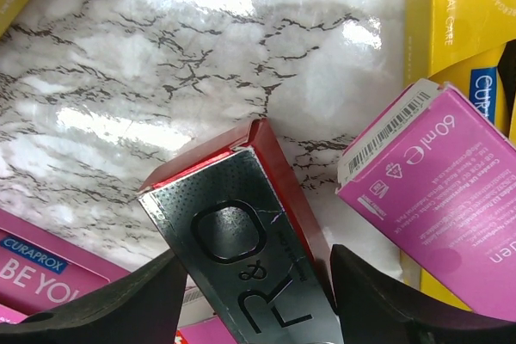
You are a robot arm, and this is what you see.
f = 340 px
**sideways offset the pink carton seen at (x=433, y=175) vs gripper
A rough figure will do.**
Best guess: 47 mm to the right.

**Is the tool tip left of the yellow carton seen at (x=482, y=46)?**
Yes.

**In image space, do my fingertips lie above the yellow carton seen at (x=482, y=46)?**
No.

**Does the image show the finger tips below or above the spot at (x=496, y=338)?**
The finger tips appear above the spot at (x=496, y=338) in the image.

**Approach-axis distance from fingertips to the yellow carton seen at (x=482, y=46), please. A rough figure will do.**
13 mm.

